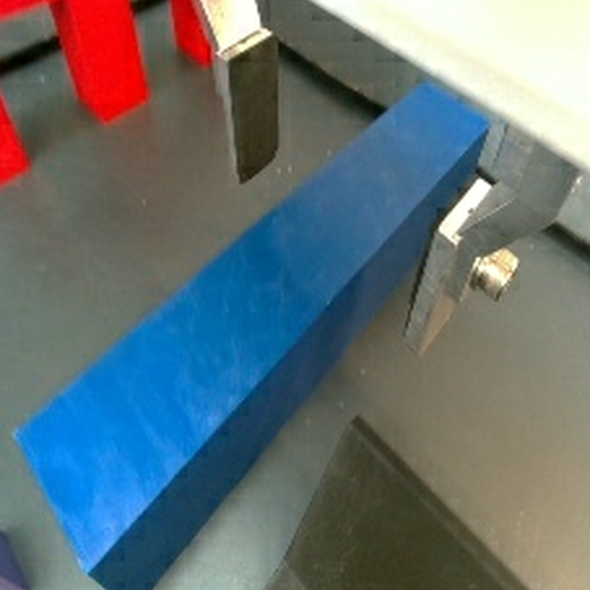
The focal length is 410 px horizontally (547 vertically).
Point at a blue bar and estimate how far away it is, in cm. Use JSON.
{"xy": [141, 448], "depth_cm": 10.3}
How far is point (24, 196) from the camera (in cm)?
19.9
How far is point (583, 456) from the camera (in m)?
0.149
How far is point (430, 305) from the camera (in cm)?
13.2
